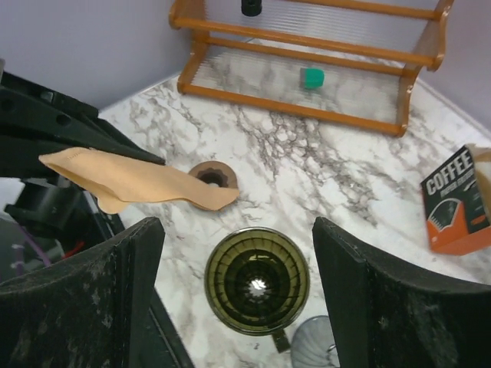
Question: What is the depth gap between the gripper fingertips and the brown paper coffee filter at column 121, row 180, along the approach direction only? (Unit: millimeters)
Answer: 43 millimeters more.

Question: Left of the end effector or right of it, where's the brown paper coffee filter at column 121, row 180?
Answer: I'm going with left.

